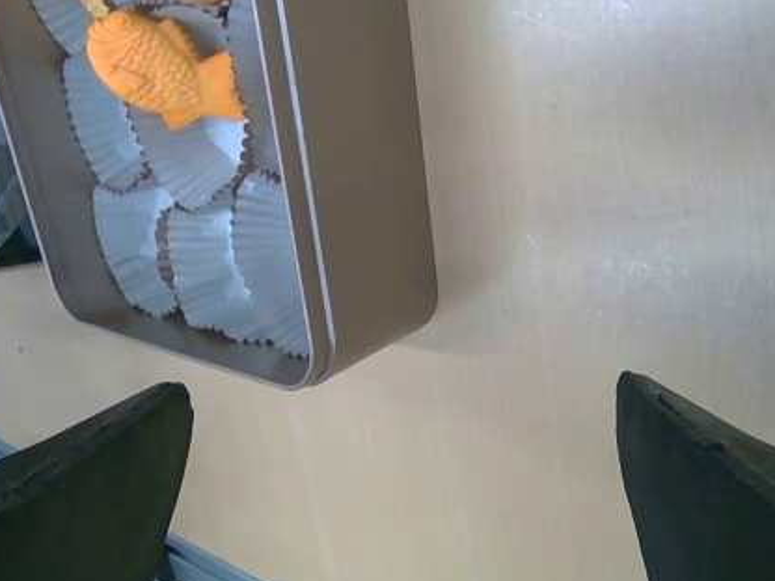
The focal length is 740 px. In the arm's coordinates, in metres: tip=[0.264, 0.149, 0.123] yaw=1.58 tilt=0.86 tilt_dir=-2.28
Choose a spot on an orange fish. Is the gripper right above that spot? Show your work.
Orange fish: at (144, 56)
Where the gripper would land: (622, 279)
Error right in the image ≈ -0.172 m
Error up in the image ≈ 0.062 m
Image right, in the arm's axes = (cos(yaw), sin(yaw)) = (cos(1.58), sin(1.58)) = (-0.009, 1.000)
Image up, in the arm's axes = (-sin(yaw), cos(yaw)) = (-1.000, -0.009)
Move = error right × image right + error up × image up = -0.172 × (-0.009, 1.000) + 0.062 × (-1.000, -0.009) = (-0.060, -0.173) m
Target = tip + move = (0.264, 0.149) + (-0.060, -0.173) = (0.204, -0.024) m
Length of the move = √((-0.060)² + (-0.173)²) = 0.183 m
Lined up (within 0.02 m)? 0.183 ≥ 0.02, so no
